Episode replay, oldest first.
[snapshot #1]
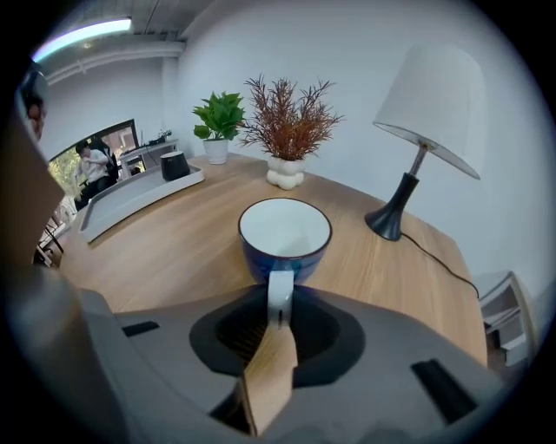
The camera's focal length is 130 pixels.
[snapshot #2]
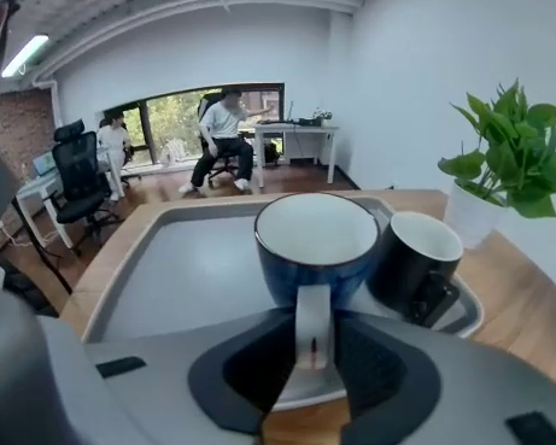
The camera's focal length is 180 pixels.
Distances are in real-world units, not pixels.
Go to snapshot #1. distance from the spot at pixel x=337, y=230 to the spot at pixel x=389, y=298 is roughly 15 centimeters
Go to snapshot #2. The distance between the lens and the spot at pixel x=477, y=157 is 15 centimeters.
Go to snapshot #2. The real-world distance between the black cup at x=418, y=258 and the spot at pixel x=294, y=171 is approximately 298 centimeters.
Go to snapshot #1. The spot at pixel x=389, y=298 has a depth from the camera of 14 centimeters.
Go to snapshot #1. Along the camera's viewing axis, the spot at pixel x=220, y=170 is 43 centimeters out.
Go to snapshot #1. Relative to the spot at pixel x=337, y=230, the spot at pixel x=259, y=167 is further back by 24 centimeters.
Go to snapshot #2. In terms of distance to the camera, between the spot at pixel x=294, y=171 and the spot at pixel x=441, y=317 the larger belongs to the spot at pixel x=294, y=171.
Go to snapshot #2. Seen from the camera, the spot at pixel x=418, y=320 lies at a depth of 12 centimeters.
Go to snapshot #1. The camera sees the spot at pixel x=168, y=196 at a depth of 29 centimeters.
